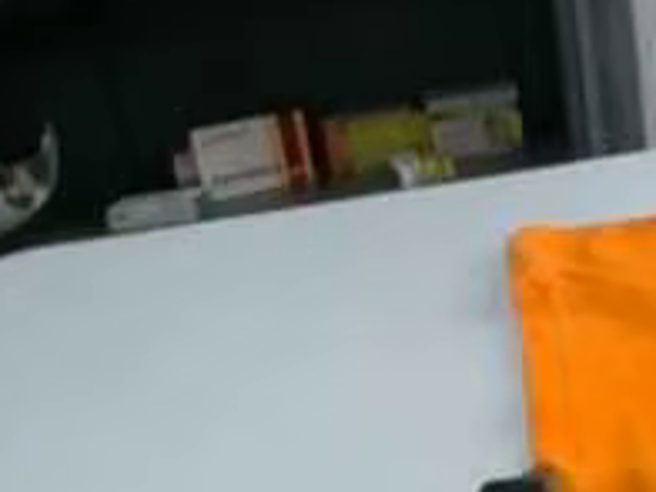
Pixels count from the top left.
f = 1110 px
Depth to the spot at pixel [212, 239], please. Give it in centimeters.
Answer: 59.3
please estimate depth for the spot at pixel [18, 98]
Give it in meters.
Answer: 1.888
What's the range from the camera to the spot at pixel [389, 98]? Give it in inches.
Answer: 72.7
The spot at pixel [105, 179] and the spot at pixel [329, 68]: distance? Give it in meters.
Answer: 0.410
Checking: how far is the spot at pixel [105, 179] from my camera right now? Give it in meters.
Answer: 1.926
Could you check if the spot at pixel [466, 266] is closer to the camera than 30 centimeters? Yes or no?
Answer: No
